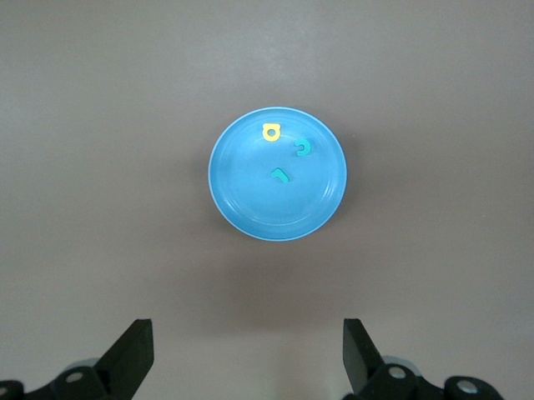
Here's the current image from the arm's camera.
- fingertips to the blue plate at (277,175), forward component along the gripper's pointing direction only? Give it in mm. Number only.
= 319
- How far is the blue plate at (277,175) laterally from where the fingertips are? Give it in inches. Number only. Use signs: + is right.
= 0.8
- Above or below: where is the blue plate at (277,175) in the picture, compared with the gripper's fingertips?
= above
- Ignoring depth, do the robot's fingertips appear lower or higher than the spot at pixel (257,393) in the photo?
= higher
